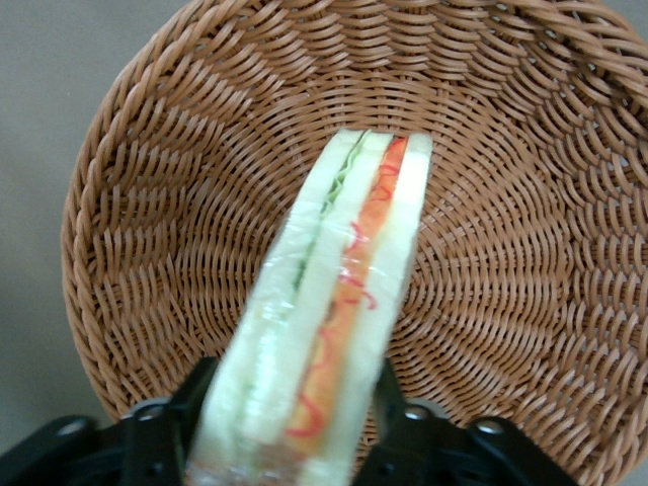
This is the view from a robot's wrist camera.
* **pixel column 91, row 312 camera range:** 189 mm
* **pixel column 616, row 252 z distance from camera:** 191 mm
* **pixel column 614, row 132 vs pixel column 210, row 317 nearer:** pixel column 614, row 132
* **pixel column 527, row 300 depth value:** 215 mm
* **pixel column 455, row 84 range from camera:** 197 mm
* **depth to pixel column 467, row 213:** 208 mm
